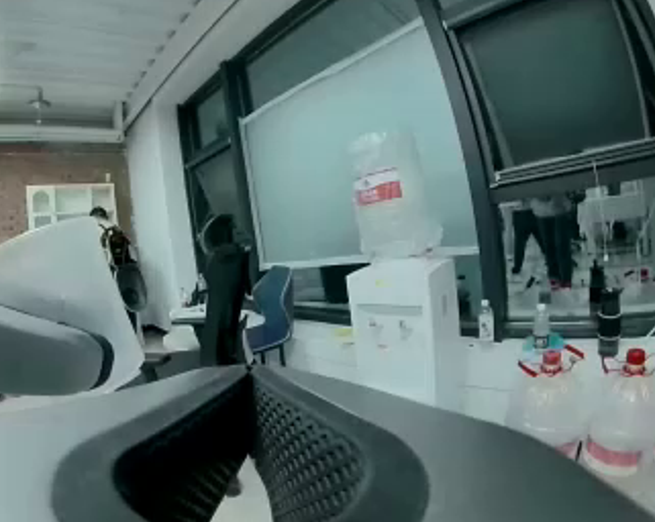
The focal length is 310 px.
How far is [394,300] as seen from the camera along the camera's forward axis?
3.316 feet

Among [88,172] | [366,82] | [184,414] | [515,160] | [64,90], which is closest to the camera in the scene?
[184,414]

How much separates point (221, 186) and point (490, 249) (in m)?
2.240

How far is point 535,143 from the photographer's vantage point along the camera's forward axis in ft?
4.321

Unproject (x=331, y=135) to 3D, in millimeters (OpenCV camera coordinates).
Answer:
(44, -781, 1848)

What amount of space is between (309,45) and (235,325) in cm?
192.2

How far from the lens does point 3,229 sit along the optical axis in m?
2.091

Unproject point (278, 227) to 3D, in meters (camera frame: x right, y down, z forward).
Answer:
(-0.362, -0.250, 2.278)

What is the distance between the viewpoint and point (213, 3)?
1672 millimetres

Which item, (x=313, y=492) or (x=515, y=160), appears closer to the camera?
(x=313, y=492)

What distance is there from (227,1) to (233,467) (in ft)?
8.165

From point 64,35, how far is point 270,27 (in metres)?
1.686

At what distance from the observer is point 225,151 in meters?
2.521

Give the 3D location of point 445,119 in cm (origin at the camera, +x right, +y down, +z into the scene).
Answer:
(61.1, -68.1, 143.6)

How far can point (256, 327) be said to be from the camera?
1.977 m

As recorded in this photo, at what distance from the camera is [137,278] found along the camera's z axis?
2.825m

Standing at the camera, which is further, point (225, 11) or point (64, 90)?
point (64, 90)

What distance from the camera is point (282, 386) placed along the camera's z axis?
9.6 centimetres

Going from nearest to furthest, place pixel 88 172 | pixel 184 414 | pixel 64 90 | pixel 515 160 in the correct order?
pixel 184 414, pixel 515 160, pixel 64 90, pixel 88 172

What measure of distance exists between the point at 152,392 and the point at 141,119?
3819mm

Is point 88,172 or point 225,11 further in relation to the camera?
point 88,172

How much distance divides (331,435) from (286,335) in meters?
1.717

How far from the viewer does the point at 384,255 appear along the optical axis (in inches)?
42.85
